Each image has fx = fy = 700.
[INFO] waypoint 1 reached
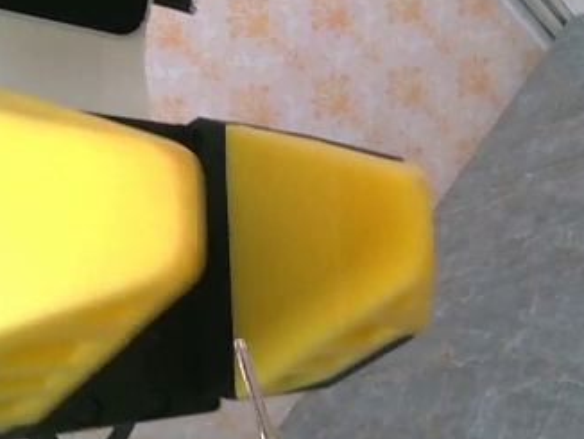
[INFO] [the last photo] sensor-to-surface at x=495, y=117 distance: 86.4 cm
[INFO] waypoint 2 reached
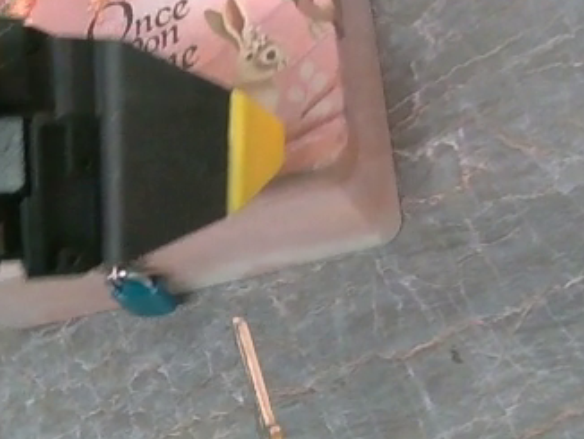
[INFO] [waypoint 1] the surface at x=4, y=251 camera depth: 7.9 cm
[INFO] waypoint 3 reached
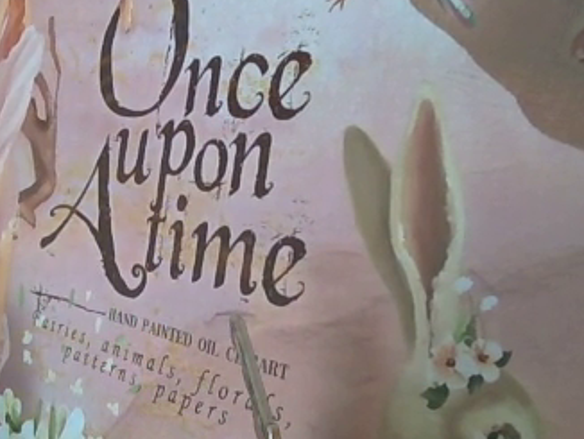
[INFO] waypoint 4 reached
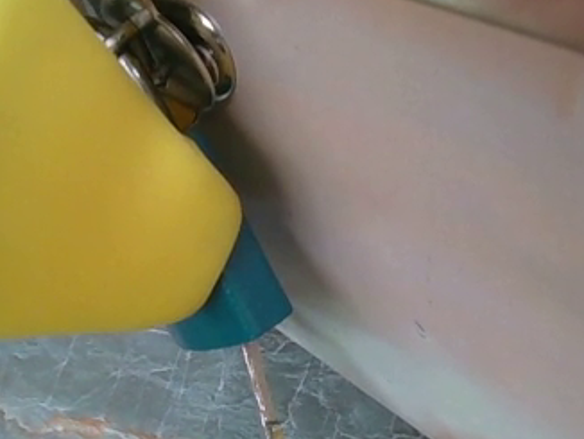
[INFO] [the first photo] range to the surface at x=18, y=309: 7.7 cm
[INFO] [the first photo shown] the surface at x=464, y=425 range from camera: 50.9 cm
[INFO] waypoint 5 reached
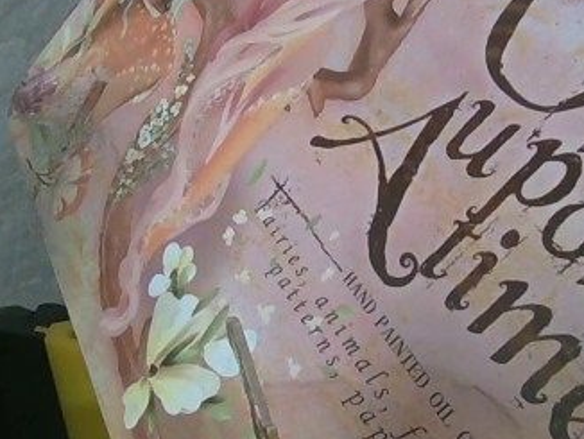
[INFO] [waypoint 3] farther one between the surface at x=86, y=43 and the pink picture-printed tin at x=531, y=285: the surface at x=86, y=43
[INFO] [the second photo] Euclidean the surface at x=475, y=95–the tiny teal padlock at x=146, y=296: 18.4 cm
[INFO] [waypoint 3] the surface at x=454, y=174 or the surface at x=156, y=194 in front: the surface at x=454, y=174
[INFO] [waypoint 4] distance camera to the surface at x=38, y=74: 5.8 cm
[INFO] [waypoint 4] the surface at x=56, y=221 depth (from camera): 6.2 cm
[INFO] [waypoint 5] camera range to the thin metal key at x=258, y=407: 12.3 cm
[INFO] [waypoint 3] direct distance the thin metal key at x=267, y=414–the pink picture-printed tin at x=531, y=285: 4.4 cm
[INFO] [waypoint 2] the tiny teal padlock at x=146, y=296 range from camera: 33.0 cm
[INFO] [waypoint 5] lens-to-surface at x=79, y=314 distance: 15.6 cm
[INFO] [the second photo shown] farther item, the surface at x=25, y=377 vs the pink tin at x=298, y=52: the surface at x=25, y=377
